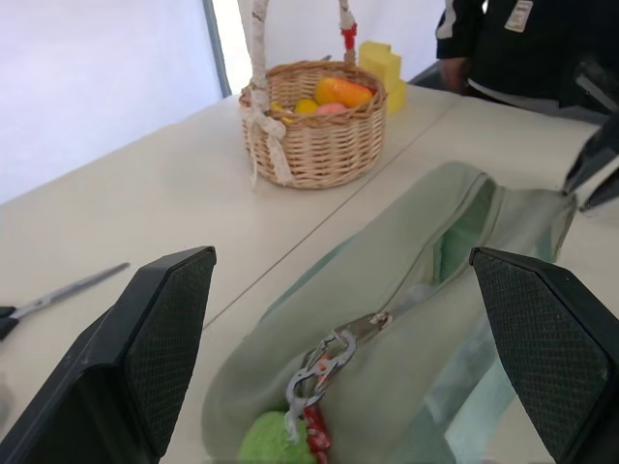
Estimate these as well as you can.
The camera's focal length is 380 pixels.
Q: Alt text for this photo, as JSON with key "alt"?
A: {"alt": "A grey-green fabric bag with a metal clasp lies on a pale table, with a wicker basket of colourful items behind it."}
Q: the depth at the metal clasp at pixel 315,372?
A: about 20.4 centimetres
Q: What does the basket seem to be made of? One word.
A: Wicker
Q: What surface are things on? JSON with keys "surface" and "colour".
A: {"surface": "table", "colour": "off-white"}
